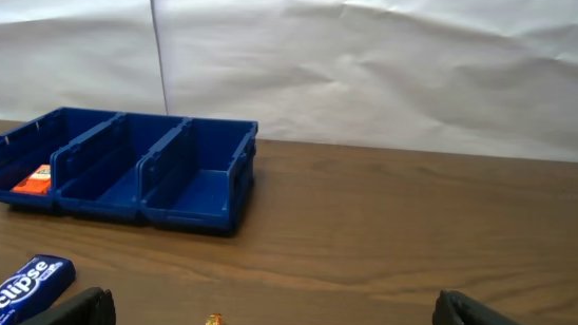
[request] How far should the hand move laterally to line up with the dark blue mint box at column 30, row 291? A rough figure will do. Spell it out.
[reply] left twenty-one centimetres
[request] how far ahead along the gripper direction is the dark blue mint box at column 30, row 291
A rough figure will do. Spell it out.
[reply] thirteen centimetres
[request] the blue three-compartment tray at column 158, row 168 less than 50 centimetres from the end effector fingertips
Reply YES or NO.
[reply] YES
